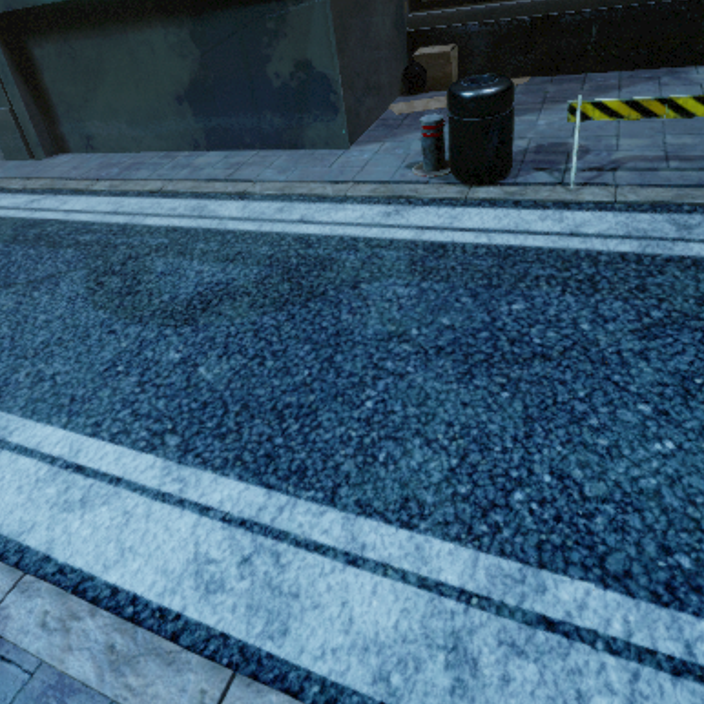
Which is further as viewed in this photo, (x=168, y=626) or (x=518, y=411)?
(x=518, y=411)

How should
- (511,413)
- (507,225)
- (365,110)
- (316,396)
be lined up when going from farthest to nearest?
(365,110) → (507,225) → (316,396) → (511,413)

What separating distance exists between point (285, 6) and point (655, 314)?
500 cm

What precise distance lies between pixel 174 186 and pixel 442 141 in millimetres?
3292

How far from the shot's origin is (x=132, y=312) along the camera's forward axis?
4747 millimetres

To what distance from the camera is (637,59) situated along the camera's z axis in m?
7.75

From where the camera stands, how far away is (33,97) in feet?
26.7

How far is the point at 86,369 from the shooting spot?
4208mm

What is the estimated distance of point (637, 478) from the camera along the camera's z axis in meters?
3.05

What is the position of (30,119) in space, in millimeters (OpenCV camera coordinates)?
(-5002, -3606, 8171)

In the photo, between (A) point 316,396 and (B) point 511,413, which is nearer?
(B) point 511,413

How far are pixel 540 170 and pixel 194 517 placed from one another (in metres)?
4.60

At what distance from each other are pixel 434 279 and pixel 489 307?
21.1 inches

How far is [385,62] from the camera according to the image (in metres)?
7.77

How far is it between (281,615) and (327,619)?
0.20m

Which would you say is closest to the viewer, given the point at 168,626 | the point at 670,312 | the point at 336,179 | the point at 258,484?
the point at 168,626

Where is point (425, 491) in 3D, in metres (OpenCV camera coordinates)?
(0.35, 0.68, 3.10)

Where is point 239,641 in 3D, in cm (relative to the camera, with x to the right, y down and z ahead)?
(-50, 122, 264)

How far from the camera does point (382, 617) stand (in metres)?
2.64

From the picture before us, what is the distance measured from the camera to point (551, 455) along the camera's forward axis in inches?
126

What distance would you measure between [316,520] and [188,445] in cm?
97

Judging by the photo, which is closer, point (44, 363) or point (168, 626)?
point (168, 626)

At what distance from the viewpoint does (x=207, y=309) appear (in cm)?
465
